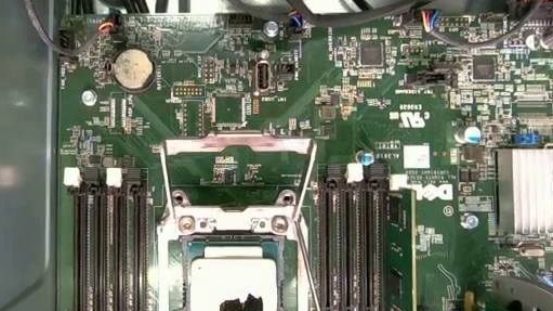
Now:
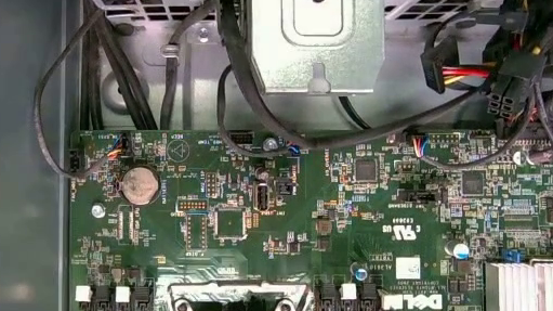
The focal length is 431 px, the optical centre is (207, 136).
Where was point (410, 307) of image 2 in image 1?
[419, 198]
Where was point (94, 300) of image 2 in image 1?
[84, 185]
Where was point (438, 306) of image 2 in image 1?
[449, 196]
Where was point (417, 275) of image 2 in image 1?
[426, 164]
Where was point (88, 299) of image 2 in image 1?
[77, 183]
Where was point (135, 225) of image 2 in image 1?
[128, 113]
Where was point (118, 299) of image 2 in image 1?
[109, 183]
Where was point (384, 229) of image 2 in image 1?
[391, 116]
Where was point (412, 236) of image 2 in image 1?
[421, 124]
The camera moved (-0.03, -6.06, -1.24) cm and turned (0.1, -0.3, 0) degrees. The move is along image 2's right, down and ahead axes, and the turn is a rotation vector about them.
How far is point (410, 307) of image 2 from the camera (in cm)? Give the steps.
Same point in image 1: (419, 198)
Lens distortion: small
Without the rotation = (419, 198) rotated by (-0.1, 0.3, 0) degrees = (422, 199)
Parallax in y = 199 - 307 = -108 px
Pixels from centre = 199 - 136 = 63 px
Depth = (focal length · move down - pixels from centre · move ahead) / parallax = (431 · (-6.06) - 63 · (-1.24)) / (-108) = (-2611.86 - (-78.12)) / (-108) = -2533.74 / (-108) = 23.5 cm
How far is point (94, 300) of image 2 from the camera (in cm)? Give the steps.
Same point in image 1: (84, 185)
Lens distortion: small
Without the rotation = (84, 185) rotated by (-0.1, 0.3, 0) degrees = (86, 186)
Parallax in y = 186 - 300 = -114 px
Pixels from centre = 186 - 136 = 50 px
Depth = (focal length · move down - pixels from centre · move ahead) / parallax = (431 · (-6.06) - 50 · (-1.24)) / (-114) = (-2611.86 - (-62)) / (-114) = -2549.86 / (-114) = 22.4 cm
